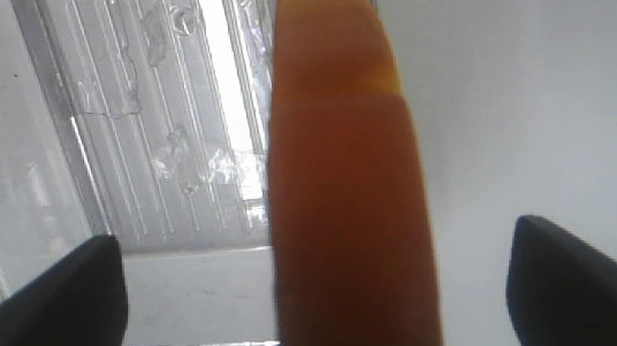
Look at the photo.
move needed by the fingertips to reach the orange-brown crust, gripper frame
A) 0 cm right / 4 cm up / 4 cm back B) 0 cm right / 4 cm down / 4 cm back
A

